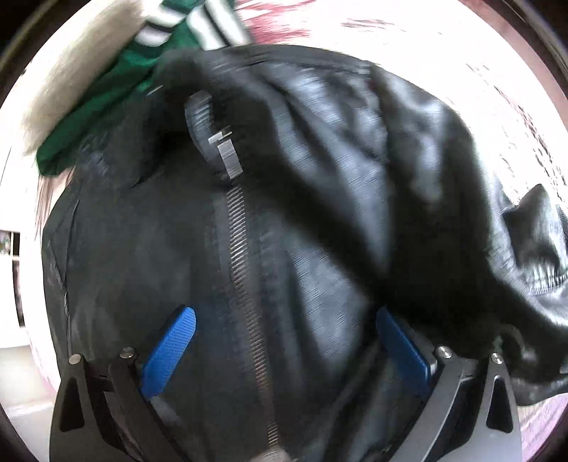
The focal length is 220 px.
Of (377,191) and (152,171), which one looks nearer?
(377,191)

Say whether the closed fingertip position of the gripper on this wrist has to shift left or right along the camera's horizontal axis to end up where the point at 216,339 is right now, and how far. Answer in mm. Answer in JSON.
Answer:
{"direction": "left", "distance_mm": 39}

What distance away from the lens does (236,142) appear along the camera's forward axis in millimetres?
107

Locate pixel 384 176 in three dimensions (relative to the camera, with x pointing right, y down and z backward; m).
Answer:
(0.049, -0.031, -0.097)

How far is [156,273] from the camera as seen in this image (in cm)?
12.4

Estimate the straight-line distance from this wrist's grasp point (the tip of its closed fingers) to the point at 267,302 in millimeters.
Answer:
25

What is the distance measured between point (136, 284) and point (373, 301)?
154mm

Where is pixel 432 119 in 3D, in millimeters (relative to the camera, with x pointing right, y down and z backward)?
(78, -64, -82)

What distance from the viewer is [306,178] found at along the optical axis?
0.098m

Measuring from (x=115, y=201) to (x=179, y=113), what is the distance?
9.1cm

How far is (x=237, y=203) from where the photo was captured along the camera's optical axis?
115 millimetres

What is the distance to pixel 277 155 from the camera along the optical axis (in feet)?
0.330

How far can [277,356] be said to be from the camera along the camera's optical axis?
10.4 cm

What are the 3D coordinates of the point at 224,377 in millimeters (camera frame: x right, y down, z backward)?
(-37, 83, -108)

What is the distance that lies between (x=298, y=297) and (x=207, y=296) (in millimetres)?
51

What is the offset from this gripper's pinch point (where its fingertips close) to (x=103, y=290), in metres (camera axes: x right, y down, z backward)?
(-0.159, 0.010, -0.006)

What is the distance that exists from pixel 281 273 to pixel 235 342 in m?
0.048

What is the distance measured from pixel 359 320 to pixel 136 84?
0.238m

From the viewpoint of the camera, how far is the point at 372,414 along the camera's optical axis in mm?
87

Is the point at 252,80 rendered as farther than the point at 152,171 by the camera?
No

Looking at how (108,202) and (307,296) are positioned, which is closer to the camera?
(307,296)

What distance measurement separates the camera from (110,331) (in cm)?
13.2

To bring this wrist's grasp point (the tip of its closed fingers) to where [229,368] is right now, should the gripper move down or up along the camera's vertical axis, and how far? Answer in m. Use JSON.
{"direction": "down", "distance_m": 0.040}

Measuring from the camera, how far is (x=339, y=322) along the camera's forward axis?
0.102 metres
